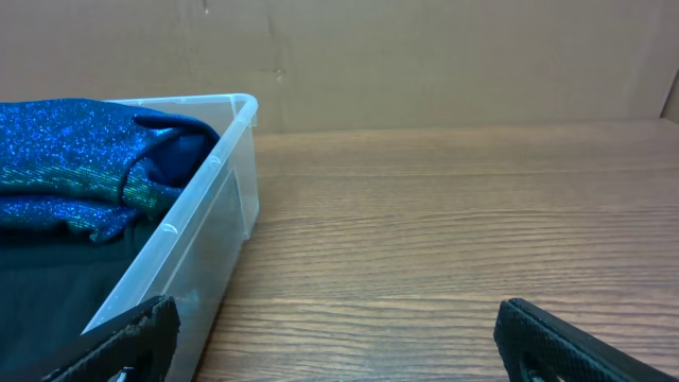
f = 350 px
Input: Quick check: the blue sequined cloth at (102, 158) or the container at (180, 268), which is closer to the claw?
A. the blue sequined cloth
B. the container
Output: B
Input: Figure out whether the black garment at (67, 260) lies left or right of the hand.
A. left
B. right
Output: A
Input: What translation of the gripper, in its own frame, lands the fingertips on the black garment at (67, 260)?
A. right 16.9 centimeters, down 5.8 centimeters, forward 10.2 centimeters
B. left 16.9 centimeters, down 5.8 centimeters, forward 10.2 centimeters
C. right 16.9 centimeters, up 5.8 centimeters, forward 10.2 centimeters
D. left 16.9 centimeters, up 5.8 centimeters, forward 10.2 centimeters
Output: B
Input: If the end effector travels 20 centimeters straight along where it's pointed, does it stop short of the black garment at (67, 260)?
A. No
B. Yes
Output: A
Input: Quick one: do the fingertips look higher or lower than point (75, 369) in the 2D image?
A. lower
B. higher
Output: B
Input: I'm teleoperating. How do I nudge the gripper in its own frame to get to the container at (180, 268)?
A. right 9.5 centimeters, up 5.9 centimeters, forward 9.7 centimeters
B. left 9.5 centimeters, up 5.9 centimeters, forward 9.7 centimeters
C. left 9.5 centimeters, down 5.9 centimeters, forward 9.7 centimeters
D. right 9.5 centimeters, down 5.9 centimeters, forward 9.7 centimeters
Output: C
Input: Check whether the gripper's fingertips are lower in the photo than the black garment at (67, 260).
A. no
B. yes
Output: B
